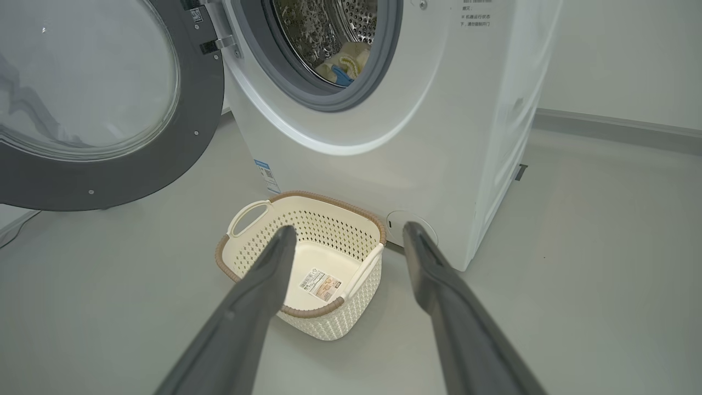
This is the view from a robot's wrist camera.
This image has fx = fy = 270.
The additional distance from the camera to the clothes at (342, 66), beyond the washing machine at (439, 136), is 9 inches.
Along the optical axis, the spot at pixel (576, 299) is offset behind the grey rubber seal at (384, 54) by 4 inches.
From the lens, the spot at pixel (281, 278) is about 3 inches away.
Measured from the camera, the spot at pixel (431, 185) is 16 inches away.
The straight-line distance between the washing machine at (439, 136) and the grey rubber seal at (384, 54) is 5 inches.
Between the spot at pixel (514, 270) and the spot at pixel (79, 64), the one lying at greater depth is the spot at pixel (514, 270).
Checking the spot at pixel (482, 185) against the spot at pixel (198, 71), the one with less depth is the spot at pixel (482, 185).
